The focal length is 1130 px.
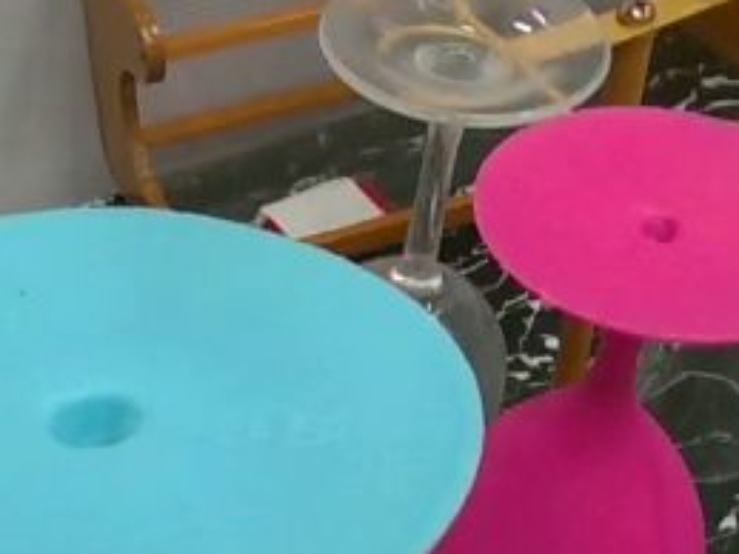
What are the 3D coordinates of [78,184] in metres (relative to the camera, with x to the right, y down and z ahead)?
(-0.216, -0.070, 0.828)

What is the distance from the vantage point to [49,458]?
9.8cm

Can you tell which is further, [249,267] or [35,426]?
[249,267]

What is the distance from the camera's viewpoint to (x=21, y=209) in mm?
819

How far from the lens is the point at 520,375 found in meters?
0.672

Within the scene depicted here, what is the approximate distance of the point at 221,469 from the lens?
98 millimetres

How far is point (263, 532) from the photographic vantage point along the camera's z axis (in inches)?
3.59

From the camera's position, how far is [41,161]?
2.633ft

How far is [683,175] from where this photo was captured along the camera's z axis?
25.4 centimetres

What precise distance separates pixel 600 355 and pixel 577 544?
0.050 m

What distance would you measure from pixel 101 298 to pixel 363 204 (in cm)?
64.0

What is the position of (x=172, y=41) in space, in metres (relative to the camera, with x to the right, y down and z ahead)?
(-0.109, -0.129, 0.632)

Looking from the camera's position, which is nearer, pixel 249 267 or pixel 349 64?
pixel 249 267

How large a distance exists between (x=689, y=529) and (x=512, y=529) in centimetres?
4.3

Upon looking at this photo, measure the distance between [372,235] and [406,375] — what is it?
624mm

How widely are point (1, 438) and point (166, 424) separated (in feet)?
0.051

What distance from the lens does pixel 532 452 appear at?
283 millimetres

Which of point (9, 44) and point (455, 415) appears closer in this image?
point (455, 415)

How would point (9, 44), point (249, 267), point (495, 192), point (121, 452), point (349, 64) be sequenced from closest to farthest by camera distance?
point (121, 452)
point (249, 267)
point (495, 192)
point (349, 64)
point (9, 44)

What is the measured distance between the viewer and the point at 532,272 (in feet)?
0.752

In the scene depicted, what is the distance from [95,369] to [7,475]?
0.017 m

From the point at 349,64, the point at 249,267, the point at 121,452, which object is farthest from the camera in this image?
the point at 349,64

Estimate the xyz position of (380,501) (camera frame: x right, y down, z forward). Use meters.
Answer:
(0.001, 0.019, 0.095)
